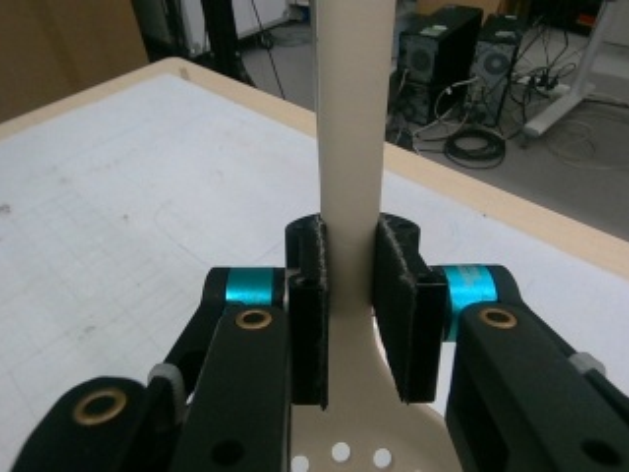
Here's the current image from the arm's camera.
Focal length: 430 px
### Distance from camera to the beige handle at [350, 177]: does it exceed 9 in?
nope

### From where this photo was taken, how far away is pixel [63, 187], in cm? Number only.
50.6

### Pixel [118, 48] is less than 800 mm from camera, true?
nope

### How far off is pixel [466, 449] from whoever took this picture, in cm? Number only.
7.1

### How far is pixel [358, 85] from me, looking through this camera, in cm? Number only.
8.8

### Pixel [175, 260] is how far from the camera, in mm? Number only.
411

